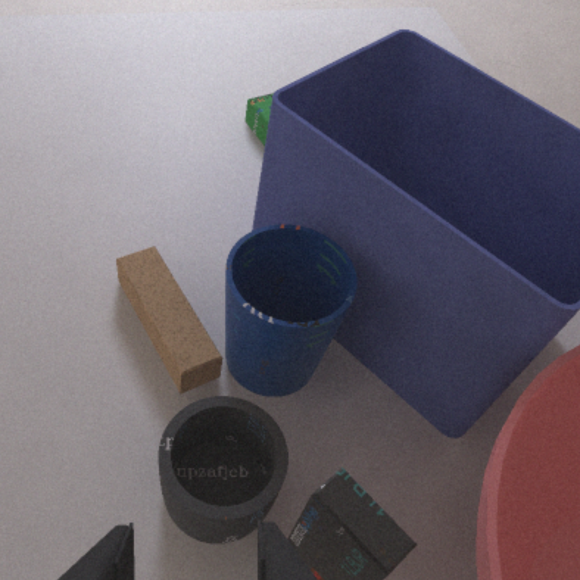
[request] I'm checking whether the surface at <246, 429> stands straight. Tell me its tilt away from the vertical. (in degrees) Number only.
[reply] 1
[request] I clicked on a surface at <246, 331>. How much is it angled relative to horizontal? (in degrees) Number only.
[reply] 86
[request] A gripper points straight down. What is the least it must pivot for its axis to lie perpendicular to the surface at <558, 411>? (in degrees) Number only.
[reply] 62
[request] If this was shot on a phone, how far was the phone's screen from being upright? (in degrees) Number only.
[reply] 51
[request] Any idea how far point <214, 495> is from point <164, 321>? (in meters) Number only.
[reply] 0.073
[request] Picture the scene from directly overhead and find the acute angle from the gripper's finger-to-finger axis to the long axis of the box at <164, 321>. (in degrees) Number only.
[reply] 62
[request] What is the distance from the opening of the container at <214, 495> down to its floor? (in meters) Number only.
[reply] 0.027
